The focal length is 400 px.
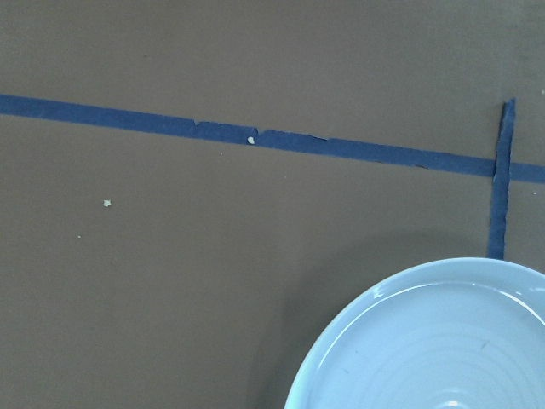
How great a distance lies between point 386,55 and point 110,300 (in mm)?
192

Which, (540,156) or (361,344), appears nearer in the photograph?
(361,344)

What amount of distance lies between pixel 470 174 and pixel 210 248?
0.146m

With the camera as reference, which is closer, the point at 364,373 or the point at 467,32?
the point at 364,373

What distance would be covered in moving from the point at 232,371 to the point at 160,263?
0.066 meters

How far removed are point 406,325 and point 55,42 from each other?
0.227m

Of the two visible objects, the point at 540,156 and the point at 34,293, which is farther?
the point at 540,156

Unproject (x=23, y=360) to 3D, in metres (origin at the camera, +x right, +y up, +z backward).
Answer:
(-0.120, -0.074, -0.190)

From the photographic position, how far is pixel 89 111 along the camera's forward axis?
0.647ft

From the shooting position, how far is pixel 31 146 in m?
0.194

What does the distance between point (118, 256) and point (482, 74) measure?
0.218m

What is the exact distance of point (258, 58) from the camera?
20.7 cm

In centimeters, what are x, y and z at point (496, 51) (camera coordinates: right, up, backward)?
(12.6, 8.7, -22.1)

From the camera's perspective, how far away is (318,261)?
206 mm

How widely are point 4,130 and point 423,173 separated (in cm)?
21.5

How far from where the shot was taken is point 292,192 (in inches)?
8.10

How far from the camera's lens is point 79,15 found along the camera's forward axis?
0.199m

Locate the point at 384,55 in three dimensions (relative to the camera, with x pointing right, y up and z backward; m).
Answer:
(0.061, 0.082, -0.214)

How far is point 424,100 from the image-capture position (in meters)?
0.215

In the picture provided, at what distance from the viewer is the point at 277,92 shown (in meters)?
0.207

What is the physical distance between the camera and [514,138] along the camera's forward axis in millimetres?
220
